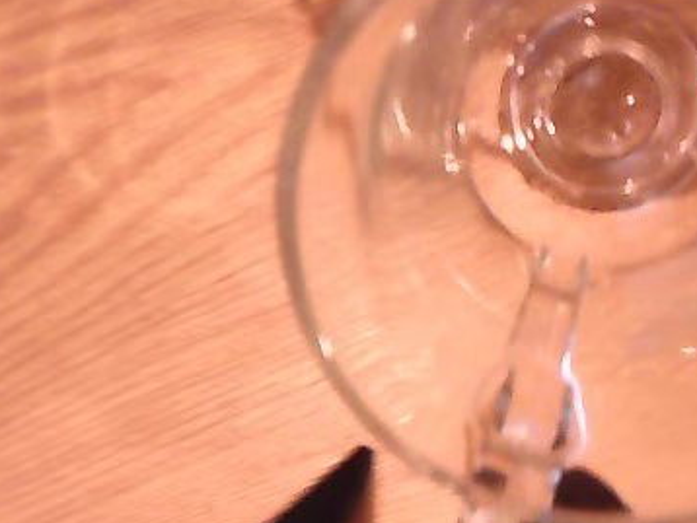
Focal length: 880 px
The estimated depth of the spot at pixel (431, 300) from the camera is 21.0 cm.
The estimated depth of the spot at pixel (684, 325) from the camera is 19.5 cm.
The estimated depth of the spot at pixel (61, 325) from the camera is 24.2 cm.
